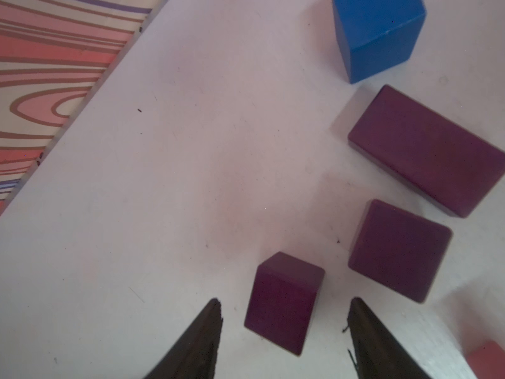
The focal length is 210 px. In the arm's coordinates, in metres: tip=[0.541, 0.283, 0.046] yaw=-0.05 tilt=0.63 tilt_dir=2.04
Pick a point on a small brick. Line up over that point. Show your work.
Small brick: pixel (283, 315)
Where the gripper would land: (288, 305)
Offset right in the picture: about -0.003 m
Offset up in the picture: about -0.005 m
Picture right, in the arm's axes = (cos(yaw), sin(yaw)) = (cos(-0.05), sin(-0.05)) = (0.999, -0.050)
Picture up, in the arm's axes = (-sin(yaw), cos(yaw)) = (0.050, 0.999)
Move = offset right * picture right + offset up * picture up = -0.003 * (0.999, -0.050) + (-0.005) * (0.050, 0.999) = (-0.003, -0.005) m
New position = tip + move = (0.541, 0.283) + (-0.003, -0.005) = (0.538, 0.278) m
Distance to move = sqrt((-0.003)^2 + (-0.005)^2) = 0.006 m
Lined up before moving (within 0.02 m)? 0.006 < 0.02, so yes
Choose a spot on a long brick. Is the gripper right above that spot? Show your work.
Long brick: pixel (430, 148)
Where the gripper would land: (288, 305)
Offset right in the picture: about 0.062 m
Offset up in the picture: about 0.067 m
Picture right, in the arm's axes = (cos(yaw), sin(yaw)) = (cos(-0.05), sin(-0.05)) = (0.999, -0.050)
Picture up, in the arm's axes = (-sin(yaw), cos(yaw)) = (0.050, 0.999)
Move = offset right * picture right + offset up * picture up = 0.062 * (0.999, -0.050) + 0.067 * (0.050, 0.999) = (0.065, 0.064) m
New position = tip + move = (0.541, 0.283) + (0.065, 0.064) = (0.606, 0.347) m
Distance to move = sqrt(0.065^2 + 0.064^2) = 0.091 m
Lined up (within 0.02 m)? 0.091 >= 0.02, so no
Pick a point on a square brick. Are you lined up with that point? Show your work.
Square brick: pixel (400, 251)
Where the gripper would land: (288, 305)
Offset right in the picture: about 0.047 m
Offset up in the picture: about 0.026 m
Picture right, in the arm's axes = (cos(yaw), sin(yaw)) = (cos(-0.05), sin(-0.05)) = (0.999, -0.050)
Picture up, in the arm's axes = (-sin(yaw), cos(yaw)) = (0.050, 0.999)
Move = offset right * picture right + offset up * picture up = 0.047 * (0.999, -0.050) + 0.026 * (0.050, 0.999) = (0.048, 0.024) m
New position = tip + move = (0.541, 0.283) + (0.048, 0.024) = (0.589, 0.307) m
Distance to move = sqrt(0.048^2 + 0.024^2) = 0.054 m
Lined up (within 0.02 m)? 0.054 >= 0.02, so no
